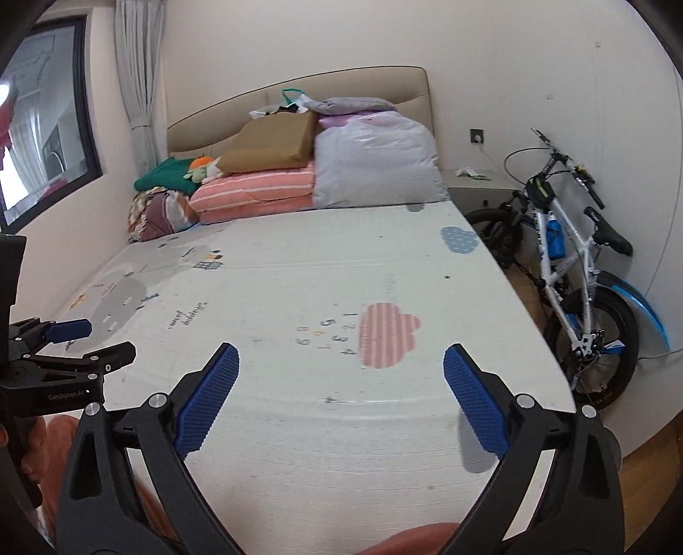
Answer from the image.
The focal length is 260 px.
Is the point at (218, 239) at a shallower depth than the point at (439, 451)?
No.
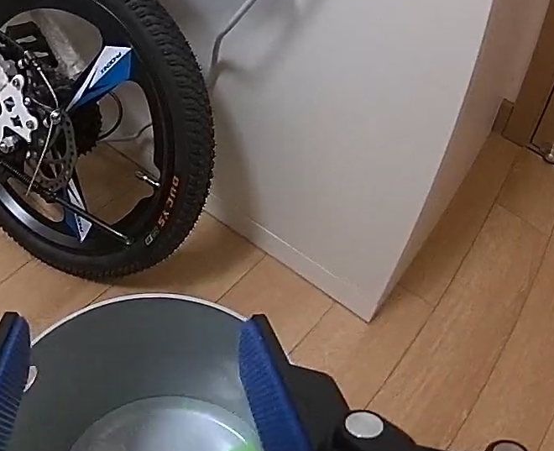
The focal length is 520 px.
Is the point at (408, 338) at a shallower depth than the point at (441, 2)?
No.
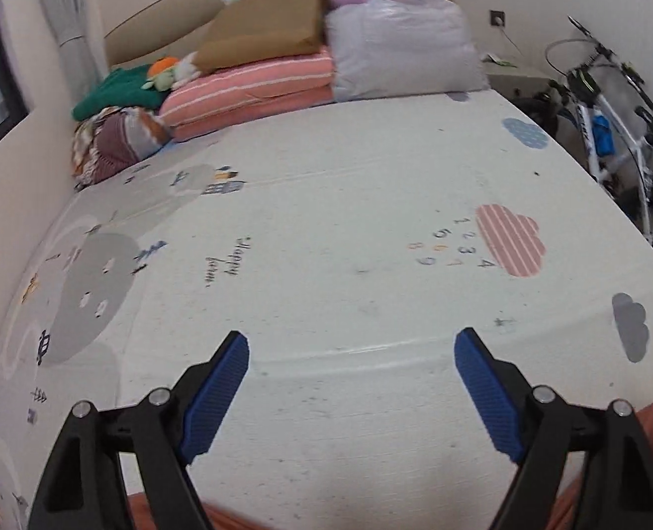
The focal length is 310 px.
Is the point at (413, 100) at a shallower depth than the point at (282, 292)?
No.
